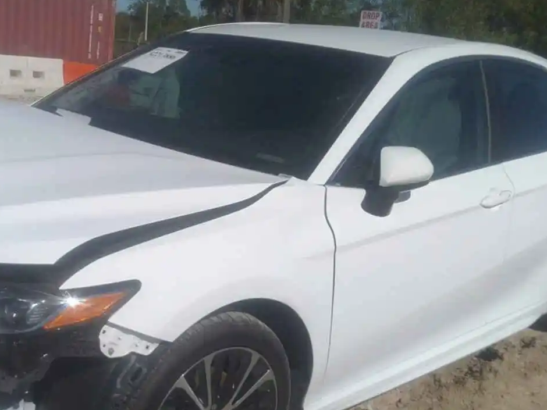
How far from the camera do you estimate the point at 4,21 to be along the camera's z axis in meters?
21.9

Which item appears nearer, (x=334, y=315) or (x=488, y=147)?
(x=334, y=315)

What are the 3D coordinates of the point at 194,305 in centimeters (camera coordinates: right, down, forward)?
(-24, 31, 268)

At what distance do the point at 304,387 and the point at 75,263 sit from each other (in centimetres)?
114

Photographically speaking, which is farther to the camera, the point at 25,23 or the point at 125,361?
the point at 25,23

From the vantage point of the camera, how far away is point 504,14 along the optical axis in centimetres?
2790

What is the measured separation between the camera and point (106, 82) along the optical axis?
434 centimetres

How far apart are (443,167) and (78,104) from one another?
5.68ft

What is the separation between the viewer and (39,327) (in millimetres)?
2431

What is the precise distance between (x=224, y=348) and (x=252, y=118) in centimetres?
117

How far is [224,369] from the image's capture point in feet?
9.49

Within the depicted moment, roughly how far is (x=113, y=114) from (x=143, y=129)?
29 cm

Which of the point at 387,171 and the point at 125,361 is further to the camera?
the point at 387,171

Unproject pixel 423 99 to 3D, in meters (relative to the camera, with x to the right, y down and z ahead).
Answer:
(0.64, -0.45, 3.86)

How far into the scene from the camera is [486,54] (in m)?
4.38

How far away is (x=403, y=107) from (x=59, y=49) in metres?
21.1

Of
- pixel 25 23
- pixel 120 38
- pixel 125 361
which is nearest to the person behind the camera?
pixel 125 361

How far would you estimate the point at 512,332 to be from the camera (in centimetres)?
452

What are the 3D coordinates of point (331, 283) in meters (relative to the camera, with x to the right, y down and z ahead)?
(0.21, 0.28, 3.18)

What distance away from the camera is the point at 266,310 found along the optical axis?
9.78 feet

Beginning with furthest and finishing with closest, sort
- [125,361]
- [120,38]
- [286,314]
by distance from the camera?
1. [120,38]
2. [286,314]
3. [125,361]

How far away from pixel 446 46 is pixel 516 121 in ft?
1.89

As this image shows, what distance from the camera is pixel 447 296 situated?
12.6 feet
